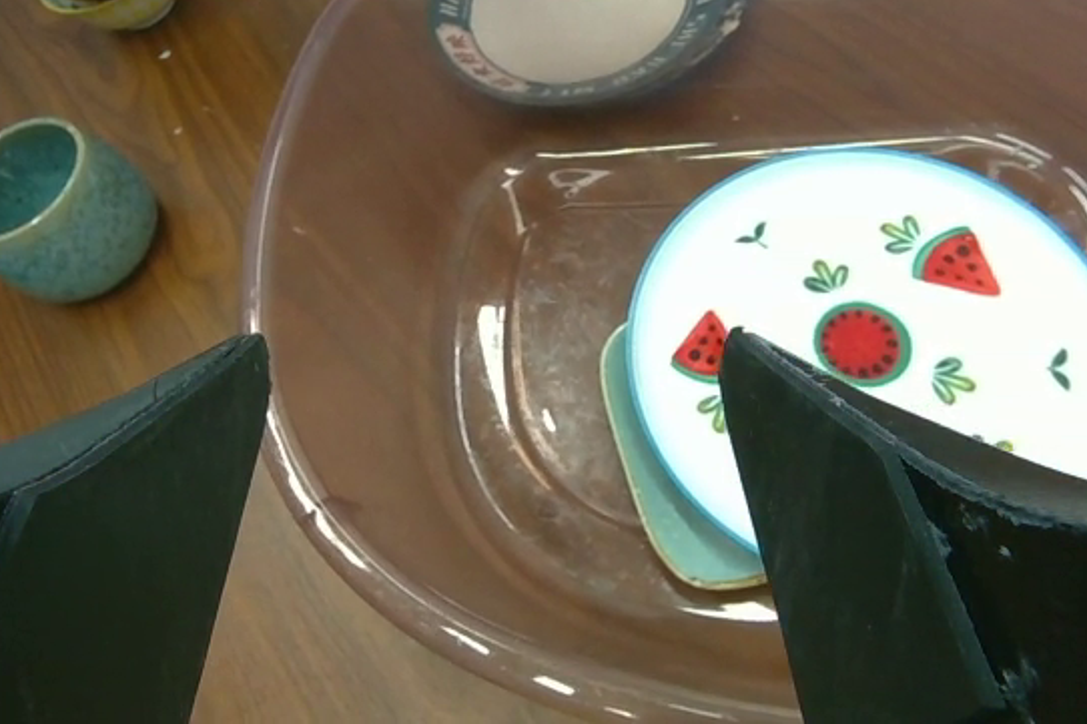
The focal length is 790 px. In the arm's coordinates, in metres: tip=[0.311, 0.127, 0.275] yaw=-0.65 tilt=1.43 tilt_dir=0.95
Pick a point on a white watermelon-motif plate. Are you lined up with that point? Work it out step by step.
White watermelon-motif plate: pixel (891, 267)
Spot straight below the gripper: (618, 580)
Error right in the image ≈ 0.142 m
Error up in the image ≈ 0.126 m
Image right, in the arm's axes = (cos(yaw), sin(yaw)) = (cos(-0.65), sin(-0.65)) = (0.796, -0.605)
Image up, in the arm's axes = (-sin(yaw), cos(yaw)) = (0.605, 0.796)
Move = error right × image right + error up × image up = 0.142 × (0.796, -0.605) + 0.126 × (0.605, 0.796) = (0.189, 0.014) m
Target = tip + move = (0.311, 0.127) + (0.189, 0.014) = (0.500, 0.141) m
Distance to move = √(0.189² + 0.014²) = 0.190 m
Lined up (within 0.02 m)? 0.190 ≥ 0.02, so no
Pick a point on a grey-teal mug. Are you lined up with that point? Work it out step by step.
Grey-teal mug: pixel (71, 247)
Spot straight below the gripper: (618, 580)
Error right in the image ≈ -0.301 m
Error up in the image ≈ 0.182 m
Image right, in the arm's axes = (cos(yaw), sin(yaw)) = (cos(-0.65), sin(-0.65)) = (0.796, -0.605)
Image up, in the arm's axes = (-sin(yaw), cos(yaw)) = (0.605, 0.796)
Move = error right × image right + error up × image up = -0.301 × (0.796, -0.605) + 0.182 × (0.605, 0.796) = (-0.129, 0.327) m
Target = tip + move = (0.311, 0.127) + (-0.129, 0.327) = (0.182, 0.454) m
Distance to move = √((-0.129)² + 0.327²) = 0.352 m
Lined up (within 0.02 m)? 0.352 ≥ 0.02, so no
